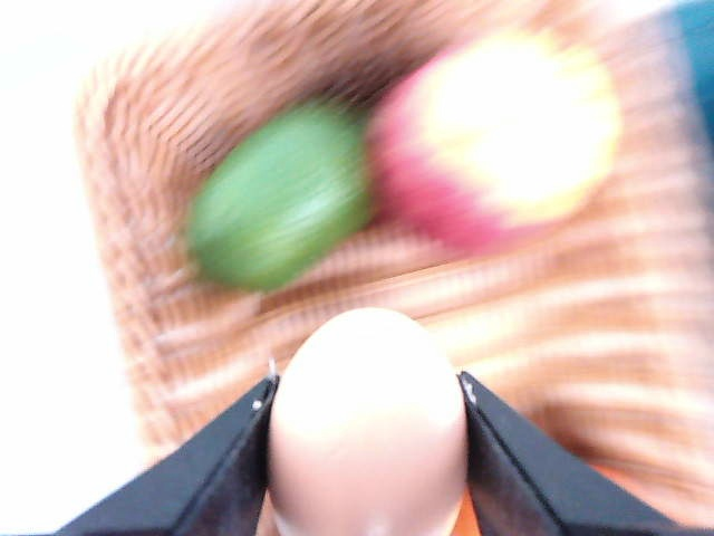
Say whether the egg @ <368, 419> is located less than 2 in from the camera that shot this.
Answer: No.
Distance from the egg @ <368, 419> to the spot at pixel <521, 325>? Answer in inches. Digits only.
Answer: 5.7
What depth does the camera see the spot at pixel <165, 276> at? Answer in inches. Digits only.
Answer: 7.8
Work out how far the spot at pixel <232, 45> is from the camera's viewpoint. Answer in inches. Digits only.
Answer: 7.2
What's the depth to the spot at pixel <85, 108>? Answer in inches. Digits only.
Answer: 7.1
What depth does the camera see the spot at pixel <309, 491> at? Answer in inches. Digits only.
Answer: 3.9
